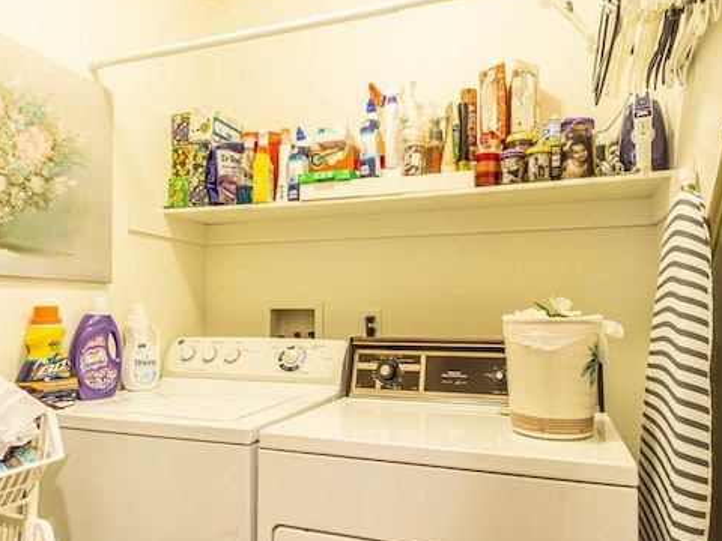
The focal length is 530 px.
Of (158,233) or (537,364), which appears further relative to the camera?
(158,233)

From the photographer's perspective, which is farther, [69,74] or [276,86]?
[276,86]

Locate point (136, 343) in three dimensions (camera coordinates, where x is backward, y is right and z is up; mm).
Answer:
(-1692, -712, -230)

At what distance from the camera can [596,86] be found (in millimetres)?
1307

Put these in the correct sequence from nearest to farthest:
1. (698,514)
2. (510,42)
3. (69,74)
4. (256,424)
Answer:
1. (698,514)
2. (256,424)
3. (69,74)
4. (510,42)

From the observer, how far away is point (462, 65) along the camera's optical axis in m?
1.90

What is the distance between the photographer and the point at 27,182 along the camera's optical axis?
1.41 meters

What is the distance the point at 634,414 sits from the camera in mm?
1703

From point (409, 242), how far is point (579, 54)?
0.85 meters

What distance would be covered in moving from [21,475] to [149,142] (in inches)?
49.5

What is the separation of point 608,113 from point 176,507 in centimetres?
168

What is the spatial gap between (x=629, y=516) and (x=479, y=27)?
1614mm

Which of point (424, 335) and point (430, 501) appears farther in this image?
point (424, 335)

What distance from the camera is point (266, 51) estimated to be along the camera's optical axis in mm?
2189

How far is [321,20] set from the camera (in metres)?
1.39

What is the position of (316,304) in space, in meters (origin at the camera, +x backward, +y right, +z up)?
(-2.05, -0.17, -0.13)

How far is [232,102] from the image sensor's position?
224cm

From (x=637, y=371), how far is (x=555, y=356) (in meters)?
0.81

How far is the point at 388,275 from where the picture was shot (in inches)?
77.4

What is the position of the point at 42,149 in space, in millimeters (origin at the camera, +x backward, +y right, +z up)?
(-1457, -877, 334)

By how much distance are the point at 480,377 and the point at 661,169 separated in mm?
763

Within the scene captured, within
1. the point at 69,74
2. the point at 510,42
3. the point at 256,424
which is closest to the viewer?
the point at 256,424

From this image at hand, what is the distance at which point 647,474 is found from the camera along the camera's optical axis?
3.85ft
